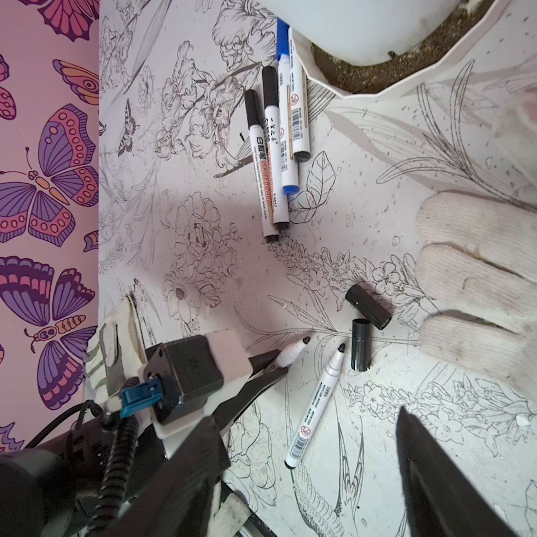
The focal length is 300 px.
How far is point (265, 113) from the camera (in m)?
0.29
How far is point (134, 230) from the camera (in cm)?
48.8
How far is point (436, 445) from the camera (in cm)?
7.8
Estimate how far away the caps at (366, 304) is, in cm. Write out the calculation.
Actual size ≈ 3.5 cm
Opposite edges: (349, 288), (387, 324)
Apparent size = √((387 − 349)² + (324 − 288)²) = 52 px
Depth = focal length × actual size / apparent size = 300 × 3.5 / 52 = 20.2 cm
